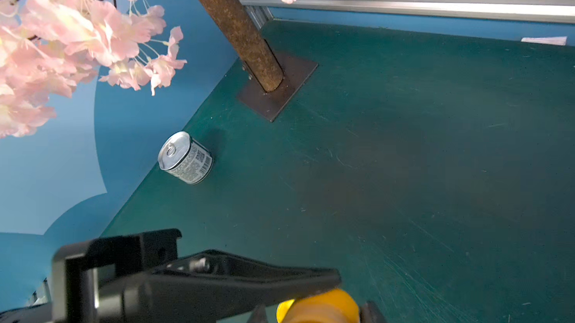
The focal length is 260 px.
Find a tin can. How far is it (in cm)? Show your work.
Position in the image: (186, 160)
Edge pixels: (165, 143), (204, 177)
Size in pixels = √((204 − 165)² + (177 − 143)²) = 52 px
Physical size ≈ 9.9 cm
Depth = focal length × physical size / size in pixels = 260 × 9.9 / 52 = 49.5 cm
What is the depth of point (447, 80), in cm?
39.0
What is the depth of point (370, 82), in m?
0.45
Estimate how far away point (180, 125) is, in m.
0.64
